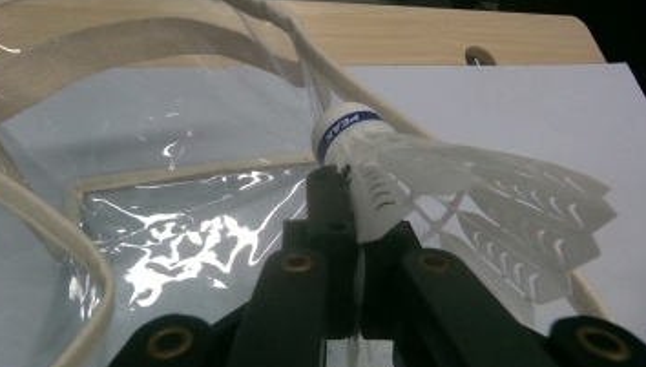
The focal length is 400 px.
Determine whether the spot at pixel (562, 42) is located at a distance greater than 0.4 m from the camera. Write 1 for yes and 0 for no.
1

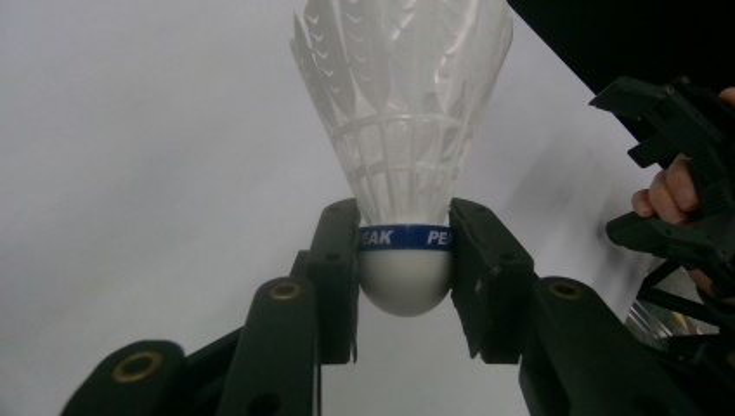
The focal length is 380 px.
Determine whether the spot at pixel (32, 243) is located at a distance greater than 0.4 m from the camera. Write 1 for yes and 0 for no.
0

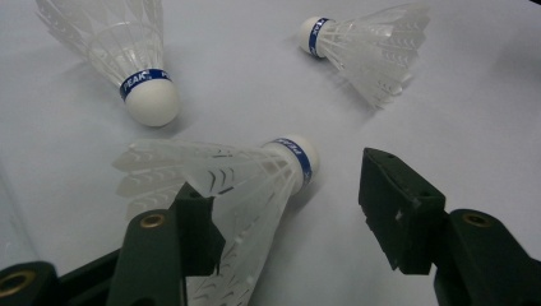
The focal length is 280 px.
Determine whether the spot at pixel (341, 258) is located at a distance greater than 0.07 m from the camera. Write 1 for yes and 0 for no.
1

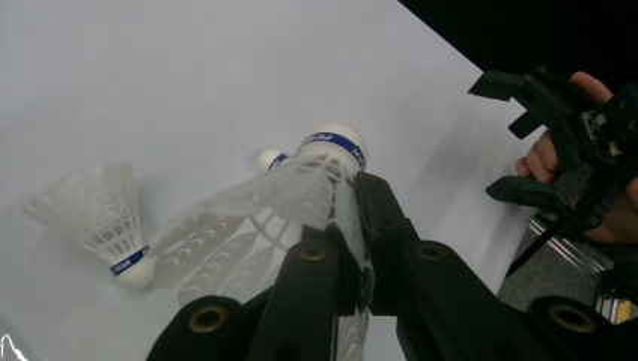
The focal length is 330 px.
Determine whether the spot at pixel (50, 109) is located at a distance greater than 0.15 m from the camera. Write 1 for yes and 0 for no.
1

